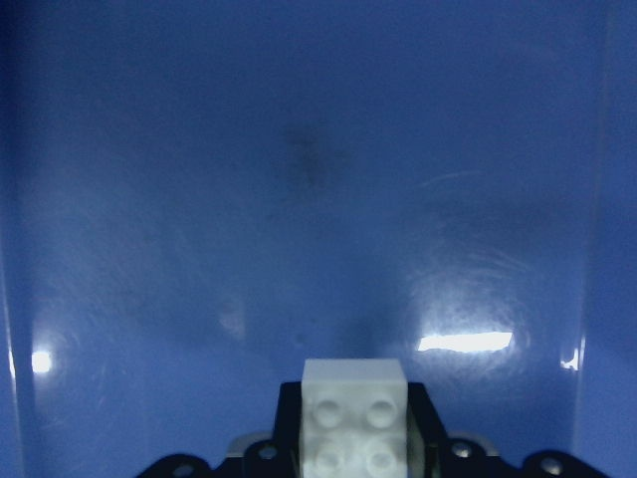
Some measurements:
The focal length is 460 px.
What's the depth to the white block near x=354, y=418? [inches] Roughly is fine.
Seen from the camera, the white block near x=354, y=418 lies at a depth of 5 in.
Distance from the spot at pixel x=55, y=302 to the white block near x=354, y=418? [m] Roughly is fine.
The distance from the white block near x=354, y=418 to the spot at pixel x=55, y=302 is 0.12 m.
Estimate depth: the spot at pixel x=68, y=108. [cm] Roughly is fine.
The range from the camera to the spot at pixel x=68, y=108 is 16 cm.
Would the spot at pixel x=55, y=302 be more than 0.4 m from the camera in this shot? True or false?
false
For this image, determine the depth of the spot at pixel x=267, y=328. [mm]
The camera sees the spot at pixel x=267, y=328 at a depth of 175 mm.
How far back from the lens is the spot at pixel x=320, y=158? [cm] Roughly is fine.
The spot at pixel x=320, y=158 appears at a camera distance of 17 cm.
